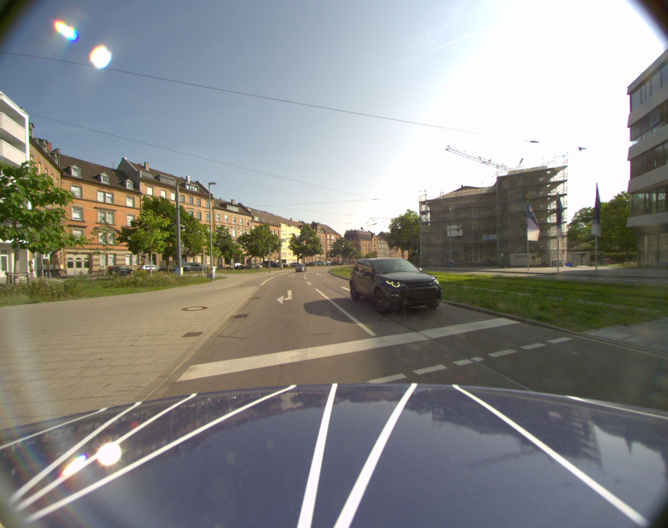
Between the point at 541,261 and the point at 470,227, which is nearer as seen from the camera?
the point at 541,261

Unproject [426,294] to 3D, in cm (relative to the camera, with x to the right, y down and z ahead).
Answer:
(242, 74, 621)

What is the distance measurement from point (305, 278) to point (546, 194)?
129ft

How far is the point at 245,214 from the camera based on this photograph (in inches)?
2738

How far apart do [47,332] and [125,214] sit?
169ft

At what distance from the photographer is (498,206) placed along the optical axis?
40.2 metres

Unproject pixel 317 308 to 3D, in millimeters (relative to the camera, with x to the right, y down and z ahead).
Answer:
(-658, 1567, 8677)

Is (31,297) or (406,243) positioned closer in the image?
(31,297)

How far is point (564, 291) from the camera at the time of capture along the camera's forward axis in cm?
1013

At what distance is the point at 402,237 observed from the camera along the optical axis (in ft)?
225

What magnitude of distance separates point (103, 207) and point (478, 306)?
188ft

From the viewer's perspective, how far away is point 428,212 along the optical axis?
44.3 m

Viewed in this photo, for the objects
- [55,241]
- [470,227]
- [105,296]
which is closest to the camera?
[55,241]

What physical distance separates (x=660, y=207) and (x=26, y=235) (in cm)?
4725

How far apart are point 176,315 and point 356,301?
20.6 feet

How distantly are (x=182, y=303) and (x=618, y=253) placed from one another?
73.9 m

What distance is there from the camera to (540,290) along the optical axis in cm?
1090

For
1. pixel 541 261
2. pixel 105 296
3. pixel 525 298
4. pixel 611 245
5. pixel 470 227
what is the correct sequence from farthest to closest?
pixel 611 245
pixel 470 227
pixel 541 261
pixel 105 296
pixel 525 298

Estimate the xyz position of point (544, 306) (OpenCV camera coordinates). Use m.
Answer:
(6.67, 1.26, 7.49)

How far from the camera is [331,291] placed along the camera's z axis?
1333cm

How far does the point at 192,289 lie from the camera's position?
47.8 feet

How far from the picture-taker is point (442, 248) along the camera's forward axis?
44.2 m

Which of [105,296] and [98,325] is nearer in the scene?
[98,325]
